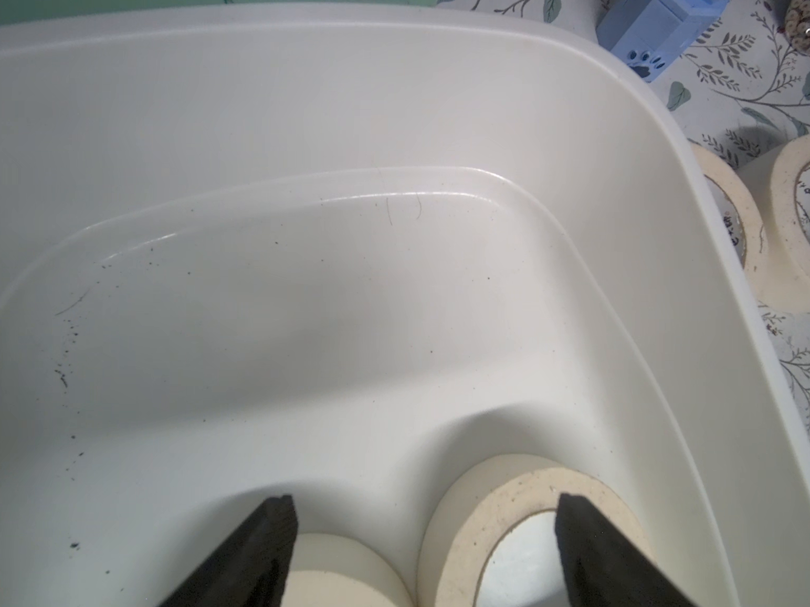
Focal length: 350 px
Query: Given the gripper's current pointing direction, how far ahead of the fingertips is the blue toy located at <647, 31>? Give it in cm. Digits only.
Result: 23.4
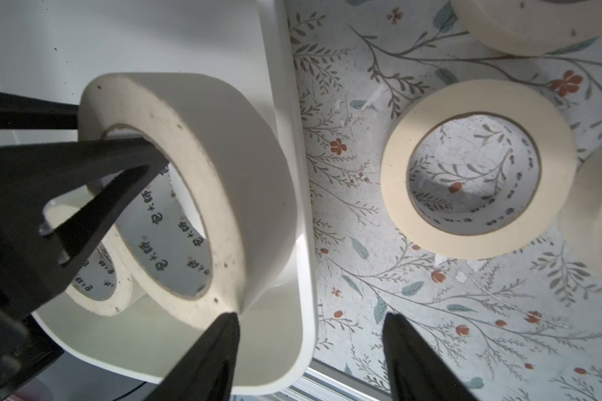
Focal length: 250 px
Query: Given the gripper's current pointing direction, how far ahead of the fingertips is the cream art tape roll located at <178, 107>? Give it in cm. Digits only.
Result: 3.3
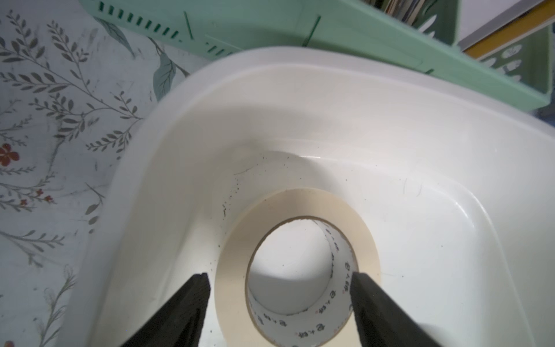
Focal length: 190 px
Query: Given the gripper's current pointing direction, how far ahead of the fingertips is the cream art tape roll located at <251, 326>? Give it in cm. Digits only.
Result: 0.6
